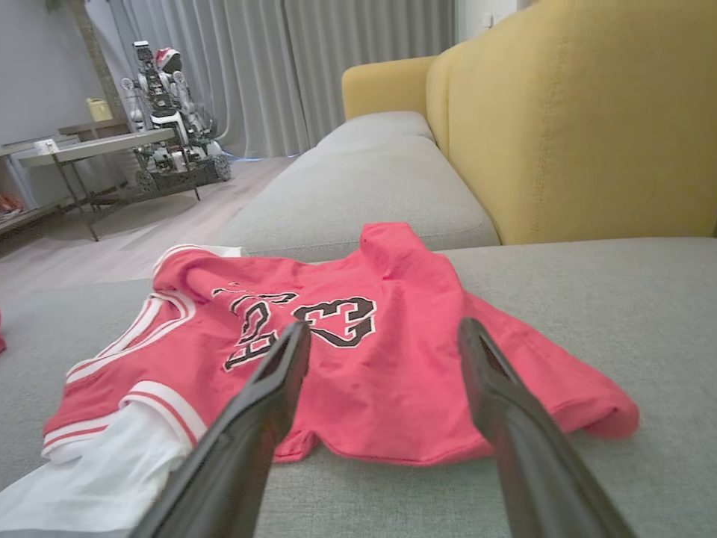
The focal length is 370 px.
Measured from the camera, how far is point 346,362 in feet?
0.772

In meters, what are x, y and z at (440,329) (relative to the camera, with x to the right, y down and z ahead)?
(0.060, 0.045, 0.264)

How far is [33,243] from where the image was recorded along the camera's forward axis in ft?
7.057

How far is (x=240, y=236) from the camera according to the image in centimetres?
69.9

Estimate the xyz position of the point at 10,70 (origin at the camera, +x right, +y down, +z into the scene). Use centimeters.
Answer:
(-225.7, -128.7, 248.4)

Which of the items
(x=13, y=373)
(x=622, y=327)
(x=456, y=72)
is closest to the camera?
(x=622, y=327)

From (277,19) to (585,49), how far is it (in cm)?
357.6

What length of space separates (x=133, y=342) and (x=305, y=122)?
365.9cm

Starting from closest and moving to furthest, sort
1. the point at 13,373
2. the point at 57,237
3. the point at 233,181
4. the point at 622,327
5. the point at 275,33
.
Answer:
the point at 622,327 < the point at 13,373 < the point at 57,237 < the point at 233,181 < the point at 275,33

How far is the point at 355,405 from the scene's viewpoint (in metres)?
0.203

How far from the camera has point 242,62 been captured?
3.526 metres

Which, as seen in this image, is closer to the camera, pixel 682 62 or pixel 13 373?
pixel 13 373

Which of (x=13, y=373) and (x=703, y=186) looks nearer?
(x=13, y=373)

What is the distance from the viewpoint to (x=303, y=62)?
11.357 feet

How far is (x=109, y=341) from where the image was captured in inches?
14.24

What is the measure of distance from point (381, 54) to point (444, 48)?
0.544 meters

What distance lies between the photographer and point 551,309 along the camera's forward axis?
30.2 cm

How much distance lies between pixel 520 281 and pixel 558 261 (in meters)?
0.072

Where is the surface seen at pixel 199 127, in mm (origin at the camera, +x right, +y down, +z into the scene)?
(-1194, -1057, 2911)

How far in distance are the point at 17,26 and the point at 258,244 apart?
3218 millimetres

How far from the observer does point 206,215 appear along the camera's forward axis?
2.206 m

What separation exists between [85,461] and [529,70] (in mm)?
637

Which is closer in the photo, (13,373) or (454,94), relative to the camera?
(13,373)
